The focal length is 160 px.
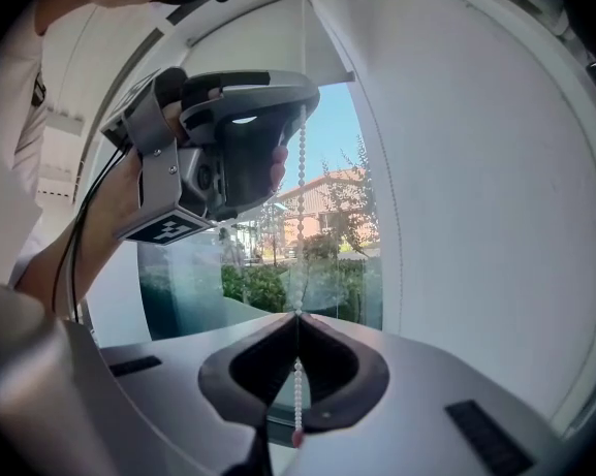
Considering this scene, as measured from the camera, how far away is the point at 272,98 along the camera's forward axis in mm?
104

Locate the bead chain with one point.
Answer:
(302, 165)

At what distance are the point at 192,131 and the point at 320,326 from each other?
0.551 feet

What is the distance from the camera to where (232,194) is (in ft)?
0.419

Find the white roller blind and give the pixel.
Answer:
(248, 36)

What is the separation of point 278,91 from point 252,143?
51 mm

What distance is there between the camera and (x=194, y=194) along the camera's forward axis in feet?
0.364

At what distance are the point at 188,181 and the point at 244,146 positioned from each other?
0.054 m

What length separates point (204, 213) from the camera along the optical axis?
122 mm

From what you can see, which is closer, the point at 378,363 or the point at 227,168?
the point at 378,363

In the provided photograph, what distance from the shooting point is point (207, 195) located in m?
0.118

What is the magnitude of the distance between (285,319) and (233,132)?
0.145m

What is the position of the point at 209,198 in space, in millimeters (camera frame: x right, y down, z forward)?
(-75, -33, 120)

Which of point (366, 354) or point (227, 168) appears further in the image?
point (227, 168)

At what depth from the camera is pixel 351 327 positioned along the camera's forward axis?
2.55 inches

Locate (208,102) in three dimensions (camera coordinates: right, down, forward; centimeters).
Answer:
(-7.5, -11.1, 9.4)

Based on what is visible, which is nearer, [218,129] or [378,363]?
[378,363]

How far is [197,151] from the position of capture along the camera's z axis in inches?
4.10

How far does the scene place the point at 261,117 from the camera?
0.373 ft
